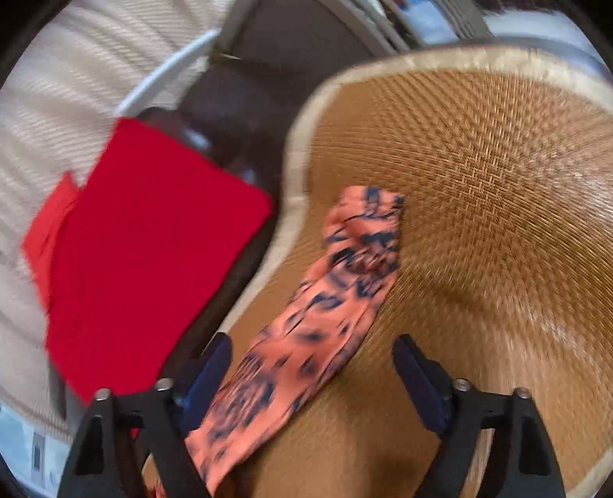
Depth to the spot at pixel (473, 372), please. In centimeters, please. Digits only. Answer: 8.2
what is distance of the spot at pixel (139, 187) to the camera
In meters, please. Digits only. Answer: 0.365
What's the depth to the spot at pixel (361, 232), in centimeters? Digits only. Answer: 16.1
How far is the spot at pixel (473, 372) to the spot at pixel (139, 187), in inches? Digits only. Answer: 20.4
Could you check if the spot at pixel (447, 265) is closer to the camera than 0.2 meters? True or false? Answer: True
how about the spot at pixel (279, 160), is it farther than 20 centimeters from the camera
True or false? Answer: True
